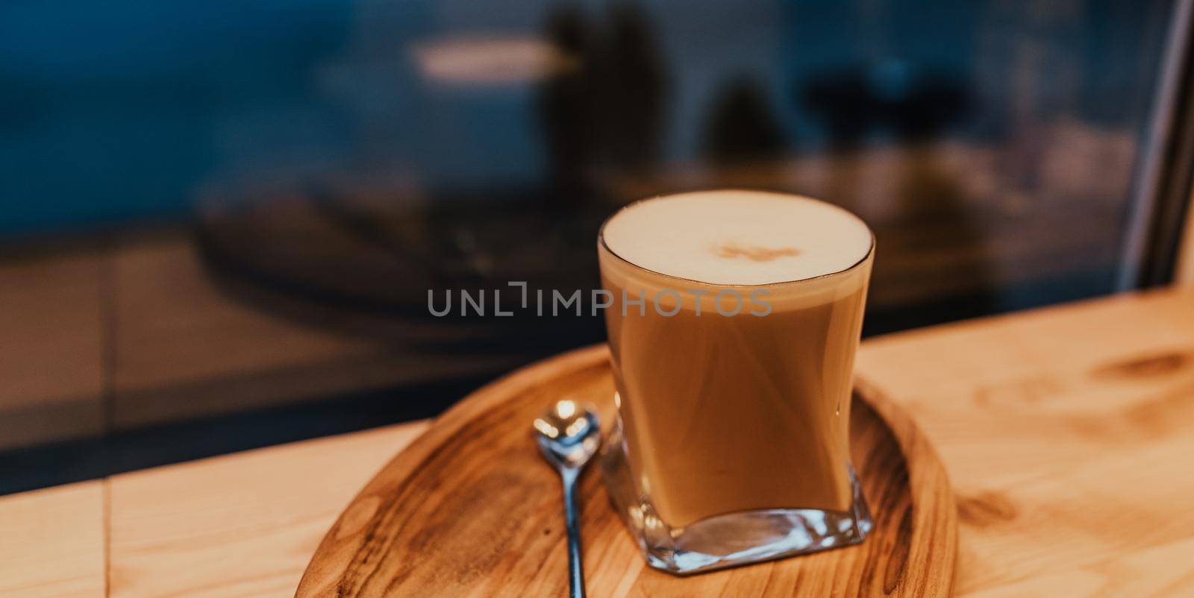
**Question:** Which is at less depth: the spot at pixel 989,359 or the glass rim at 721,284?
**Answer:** The glass rim at 721,284

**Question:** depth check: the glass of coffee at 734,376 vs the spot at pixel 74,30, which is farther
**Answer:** The spot at pixel 74,30

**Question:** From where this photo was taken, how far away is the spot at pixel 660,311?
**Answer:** 38.9 centimeters

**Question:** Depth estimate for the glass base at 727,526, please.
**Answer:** 42.3 centimeters

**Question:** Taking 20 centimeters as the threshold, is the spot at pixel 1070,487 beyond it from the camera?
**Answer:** Yes

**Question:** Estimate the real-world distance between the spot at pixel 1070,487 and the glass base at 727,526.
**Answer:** 12.3 centimeters

